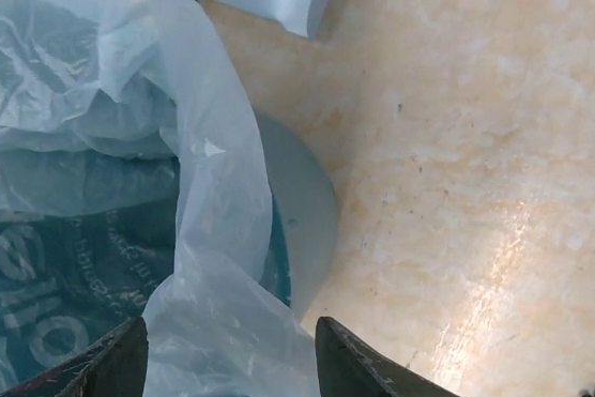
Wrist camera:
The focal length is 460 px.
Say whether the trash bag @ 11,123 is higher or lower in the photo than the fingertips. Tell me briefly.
In the photo, the trash bag @ 11,123 appears higher than the fingertips.

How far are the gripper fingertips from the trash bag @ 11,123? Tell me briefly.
15.5 cm in a straight line.

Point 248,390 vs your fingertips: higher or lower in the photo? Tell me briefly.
In the photo, point 248,390 appears lower than the fingertips.

